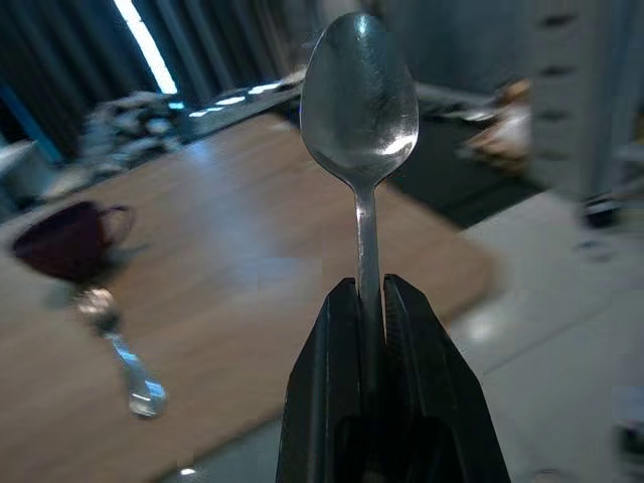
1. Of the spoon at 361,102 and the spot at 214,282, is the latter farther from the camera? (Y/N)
Y
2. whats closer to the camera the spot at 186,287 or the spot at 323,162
the spot at 323,162
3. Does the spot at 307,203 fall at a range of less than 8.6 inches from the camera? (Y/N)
N
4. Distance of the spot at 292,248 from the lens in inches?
13.7 inches
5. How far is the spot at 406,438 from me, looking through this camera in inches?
2.7 inches
